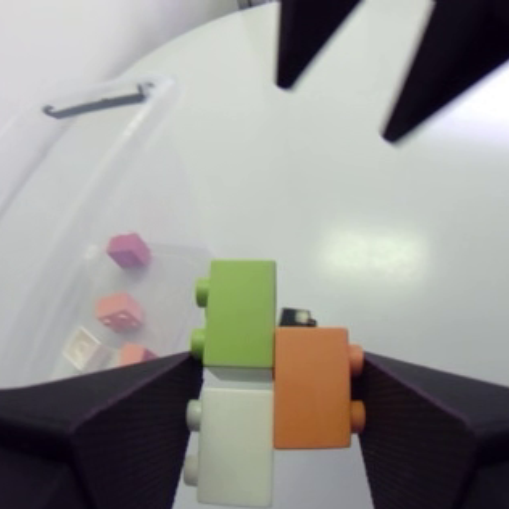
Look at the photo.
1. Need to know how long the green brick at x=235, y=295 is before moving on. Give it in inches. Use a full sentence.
Measured along its longest side, the green brick at x=235, y=295 is about 1.1 inches.
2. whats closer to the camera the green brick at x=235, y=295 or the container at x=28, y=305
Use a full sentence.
Looking at the green brick at x=235, y=295 and the container at x=28, y=305, what sits nearer the lens is the green brick.
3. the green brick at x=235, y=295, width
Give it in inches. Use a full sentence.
Measured across, the green brick at x=235, y=295 comes to 0.7 inches.
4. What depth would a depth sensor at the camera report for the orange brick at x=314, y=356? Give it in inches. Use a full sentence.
The range from the camera to the orange brick at x=314, y=356 is 3.5 inches.
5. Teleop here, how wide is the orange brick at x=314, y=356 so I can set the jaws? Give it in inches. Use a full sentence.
The estimated width of the orange brick at x=314, y=356 is 0.7 inches.
